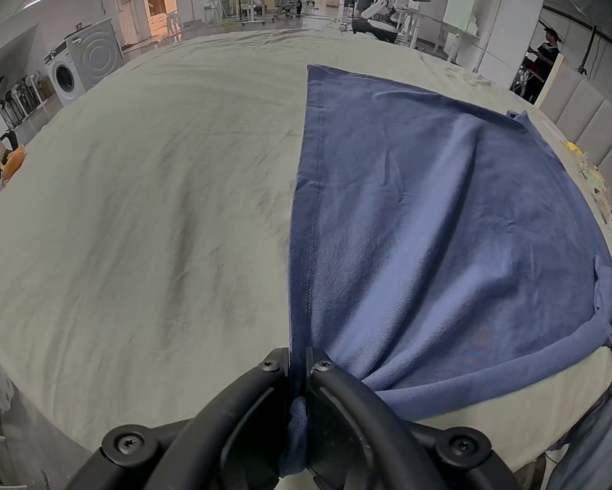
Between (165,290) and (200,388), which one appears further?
(165,290)

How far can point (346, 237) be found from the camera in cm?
15.8

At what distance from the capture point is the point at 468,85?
0.463 m

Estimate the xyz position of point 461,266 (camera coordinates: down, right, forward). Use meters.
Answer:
(0.016, 0.123, 0.157)

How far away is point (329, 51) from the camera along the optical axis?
1.419 feet

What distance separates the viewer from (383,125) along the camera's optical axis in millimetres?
242

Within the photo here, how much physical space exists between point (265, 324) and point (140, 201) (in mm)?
157

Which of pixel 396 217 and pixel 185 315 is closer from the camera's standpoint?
pixel 185 315

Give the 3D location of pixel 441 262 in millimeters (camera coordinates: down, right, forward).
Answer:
(13, 103, 156)

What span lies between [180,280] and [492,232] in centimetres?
26.7

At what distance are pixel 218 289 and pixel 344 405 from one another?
0.105 meters

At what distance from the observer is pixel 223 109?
0.252 m

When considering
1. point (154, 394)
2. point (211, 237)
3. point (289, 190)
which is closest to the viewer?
point (154, 394)

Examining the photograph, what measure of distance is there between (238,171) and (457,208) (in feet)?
0.657

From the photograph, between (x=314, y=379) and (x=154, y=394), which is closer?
(x=314, y=379)

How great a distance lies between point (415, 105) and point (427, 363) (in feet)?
1.097

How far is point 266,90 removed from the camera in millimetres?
283

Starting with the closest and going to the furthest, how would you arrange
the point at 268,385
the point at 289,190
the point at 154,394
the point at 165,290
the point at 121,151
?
the point at 268,385 → the point at 154,394 → the point at 165,290 → the point at 289,190 → the point at 121,151

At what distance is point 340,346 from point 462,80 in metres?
0.800

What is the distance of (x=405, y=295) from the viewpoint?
5.28 inches

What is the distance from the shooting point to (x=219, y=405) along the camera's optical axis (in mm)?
59

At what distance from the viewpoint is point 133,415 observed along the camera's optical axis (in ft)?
0.296

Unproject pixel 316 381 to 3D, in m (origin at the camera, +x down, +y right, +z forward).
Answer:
(0.052, 0.004, 0.078)
